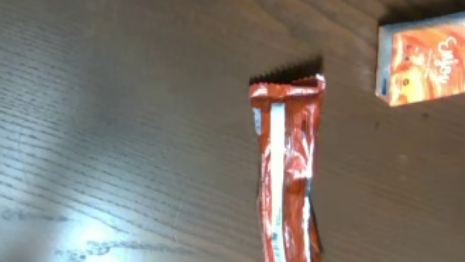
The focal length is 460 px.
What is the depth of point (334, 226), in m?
0.37
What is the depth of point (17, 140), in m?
0.32
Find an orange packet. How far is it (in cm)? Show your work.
Position in the image: (438, 51)
Edge pixels: (432, 20), (445, 96)
Span in the image = sqrt((445 - 432)**2 + (96 - 20)**2) = 77 px
True span ~ 5.2 cm
Distance = focal length * true span / span in the image = 460 * 5.2 / 77 = 31.1 cm
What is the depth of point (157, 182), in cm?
34.4
